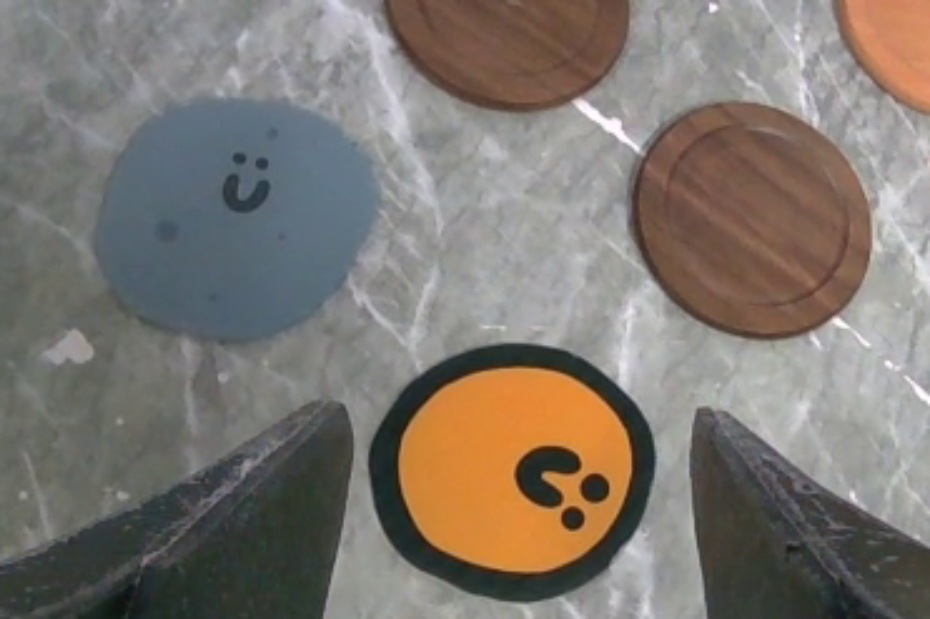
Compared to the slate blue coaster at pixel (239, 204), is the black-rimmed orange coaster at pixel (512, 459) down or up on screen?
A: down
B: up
A: down
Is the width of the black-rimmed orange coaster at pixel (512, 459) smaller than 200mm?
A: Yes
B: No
A: Yes
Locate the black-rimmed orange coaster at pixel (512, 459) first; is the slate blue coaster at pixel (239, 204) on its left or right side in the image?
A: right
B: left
B: left
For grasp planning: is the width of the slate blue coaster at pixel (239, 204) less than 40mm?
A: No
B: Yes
A: No
